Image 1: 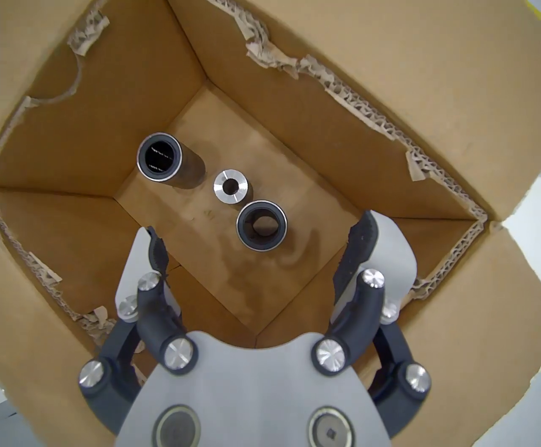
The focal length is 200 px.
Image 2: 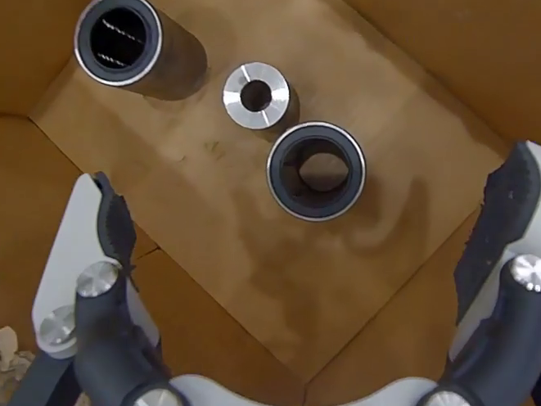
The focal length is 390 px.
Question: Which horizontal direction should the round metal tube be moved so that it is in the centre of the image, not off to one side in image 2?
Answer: right

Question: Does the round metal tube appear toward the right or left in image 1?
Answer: left

